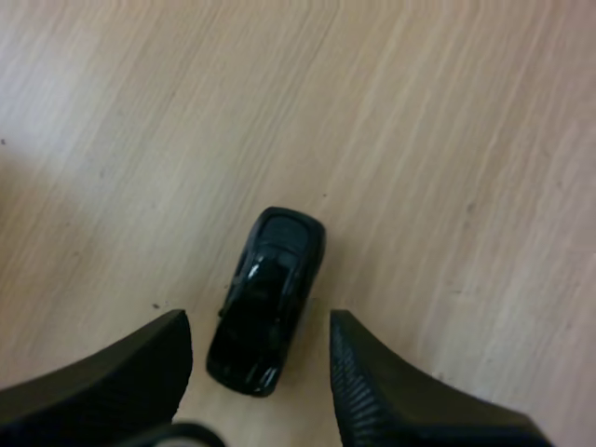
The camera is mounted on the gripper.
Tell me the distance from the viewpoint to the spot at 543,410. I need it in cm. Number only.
13

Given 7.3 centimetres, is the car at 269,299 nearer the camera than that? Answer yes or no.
no

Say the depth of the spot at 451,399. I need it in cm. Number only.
7

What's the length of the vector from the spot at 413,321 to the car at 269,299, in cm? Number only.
6

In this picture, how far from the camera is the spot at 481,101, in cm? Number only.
15

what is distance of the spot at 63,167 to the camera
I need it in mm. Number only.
160

